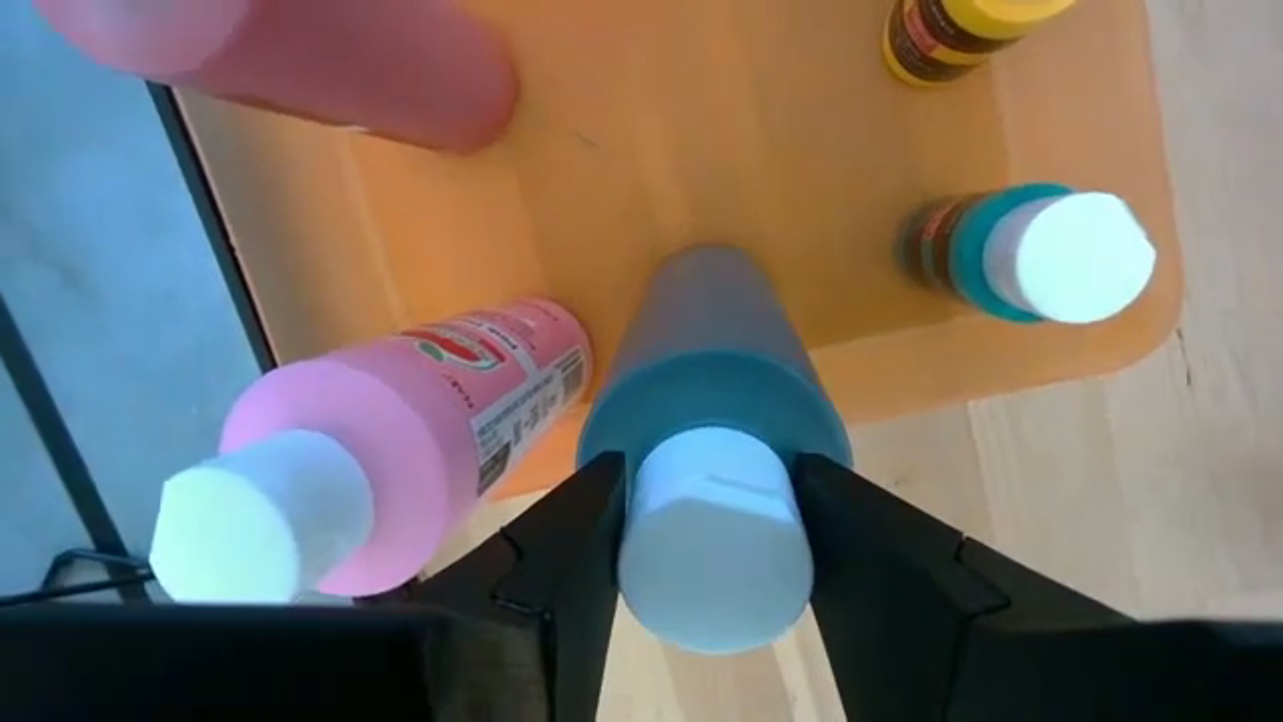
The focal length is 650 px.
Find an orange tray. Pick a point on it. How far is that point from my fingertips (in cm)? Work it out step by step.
Where the fingertips would meet: at (707, 481), depth ≈ 11.0 cm
Orange tray: at (804, 201), depth ≈ 23.4 cm
Ahead = object depth - fingertip depth = 23.4 - 11.0 = 12.4 cm
Right of the fingertips ≈ 4.7 cm
Down from the fingertips ≈ -7.9 cm
Distance = √(ahead² + right² + down²) = √(12.4² + 4.7² + (-7.9)²) = 15.4 cm
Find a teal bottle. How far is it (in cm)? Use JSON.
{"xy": [1033, 253], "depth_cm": 13.4}
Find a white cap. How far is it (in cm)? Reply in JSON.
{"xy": [714, 542], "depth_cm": 8.4}
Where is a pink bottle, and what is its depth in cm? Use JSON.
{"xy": [381, 452], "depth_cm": 12.1}
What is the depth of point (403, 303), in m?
0.262
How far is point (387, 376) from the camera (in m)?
0.128
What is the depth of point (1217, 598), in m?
0.242
